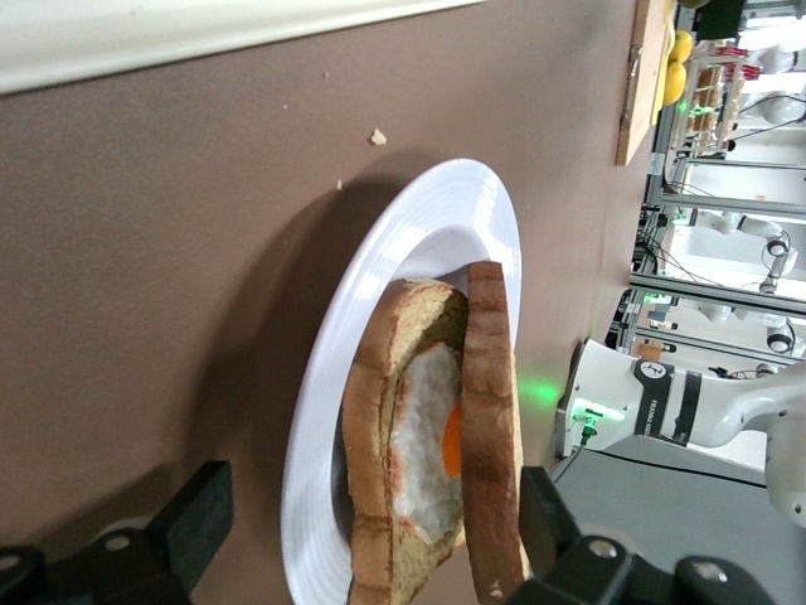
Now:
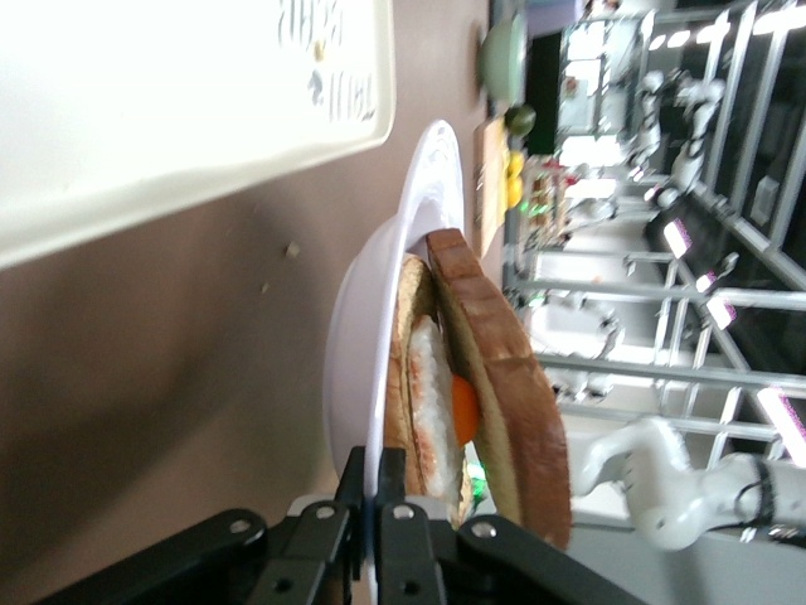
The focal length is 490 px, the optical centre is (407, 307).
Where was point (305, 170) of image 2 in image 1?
[400, 26]
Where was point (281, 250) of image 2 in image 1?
[364, 136]
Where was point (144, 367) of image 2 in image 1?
[159, 282]
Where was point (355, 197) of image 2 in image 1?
[470, 72]
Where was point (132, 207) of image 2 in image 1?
[117, 49]
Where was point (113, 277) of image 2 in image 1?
[100, 157]
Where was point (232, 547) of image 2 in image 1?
on the gripper
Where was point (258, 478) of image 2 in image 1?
hidden
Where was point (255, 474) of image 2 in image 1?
hidden
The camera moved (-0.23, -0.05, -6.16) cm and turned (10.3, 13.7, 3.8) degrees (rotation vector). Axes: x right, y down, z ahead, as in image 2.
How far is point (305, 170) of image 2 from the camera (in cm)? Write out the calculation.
Match in image 1: (400, 26)
Lens distortion: small
With the camera's turn undone = (400, 26) rotated by (-10.3, -13.7, -3.8) degrees = (270, 131)
Disparity in y = 131 - 170 = -39 px
Pixels from centre = 131 - 307 = -176 px
Depth = (focal length * move down - pixels from centre * move ahead) / disparity = (490 * (-0.05) - (-176) * (-6.16)) / (-39) = (-24.5 - 1084.16) / (-39) = -1108.66 / (-39) = 28.4 cm
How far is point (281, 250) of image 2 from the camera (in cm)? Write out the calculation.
Match in image 1: (364, 136)
Lens distortion: small
With the camera's turn undone = (364, 136) rotated by (-10.3, -13.7, -3.8) degrees = (237, 231)
Disparity in x = 237 - 281 = -44 px
Pixels from centre = 237 - 407 = -170 px
Depth = (focal length * move right - pixels from centre * move ahead) / disparity = (490 * (-0.23) - (-170) * (-6.16)) / (-44) = (-112.7 - 1047.2) / (-44) = -1159.9 / (-44) = 26.4 cm
